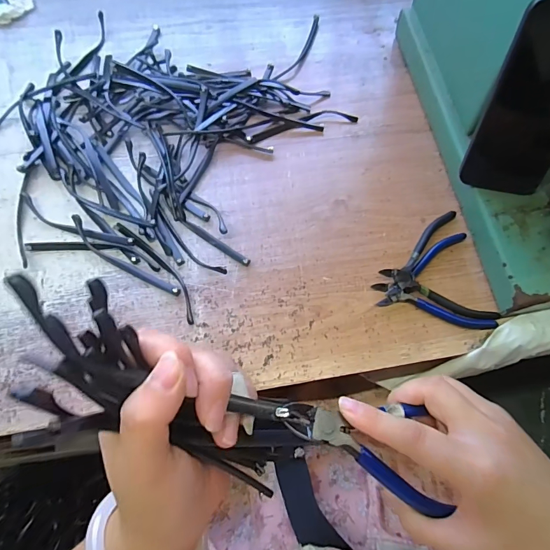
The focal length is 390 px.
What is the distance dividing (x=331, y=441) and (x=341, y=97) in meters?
0.425

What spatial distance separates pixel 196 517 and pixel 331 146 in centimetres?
39.1

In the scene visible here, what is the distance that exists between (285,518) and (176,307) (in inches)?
8.53

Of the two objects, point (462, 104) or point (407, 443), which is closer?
point (407, 443)

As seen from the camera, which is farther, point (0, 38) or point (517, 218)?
point (0, 38)

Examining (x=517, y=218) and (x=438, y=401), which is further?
(x=517, y=218)

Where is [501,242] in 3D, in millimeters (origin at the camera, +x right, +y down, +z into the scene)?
(227, -33, 354)

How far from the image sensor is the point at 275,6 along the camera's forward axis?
0.549m

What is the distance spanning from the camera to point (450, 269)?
0.393 m

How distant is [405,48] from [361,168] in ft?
0.662

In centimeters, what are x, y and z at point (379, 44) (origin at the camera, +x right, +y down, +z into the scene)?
(14.9, -32.6, 51.2)

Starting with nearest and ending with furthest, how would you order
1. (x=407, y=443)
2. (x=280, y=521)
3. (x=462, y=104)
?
(x=407, y=443) → (x=280, y=521) → (x=462, y=104)

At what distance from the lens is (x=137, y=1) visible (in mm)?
569

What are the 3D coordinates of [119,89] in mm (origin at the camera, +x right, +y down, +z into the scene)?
(-186, -230, 495)

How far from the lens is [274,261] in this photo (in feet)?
1.353

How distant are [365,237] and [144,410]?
11.86 inches

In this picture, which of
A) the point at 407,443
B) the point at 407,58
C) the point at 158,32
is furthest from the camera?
the point at 158,32

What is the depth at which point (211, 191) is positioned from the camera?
44.8 cm

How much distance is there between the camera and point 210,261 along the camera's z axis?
419 millimetres

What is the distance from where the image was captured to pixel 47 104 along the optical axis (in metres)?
0.495

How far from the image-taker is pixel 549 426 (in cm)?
101.8

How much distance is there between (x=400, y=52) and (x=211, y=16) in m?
0.273

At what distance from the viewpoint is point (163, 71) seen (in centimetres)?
50.1
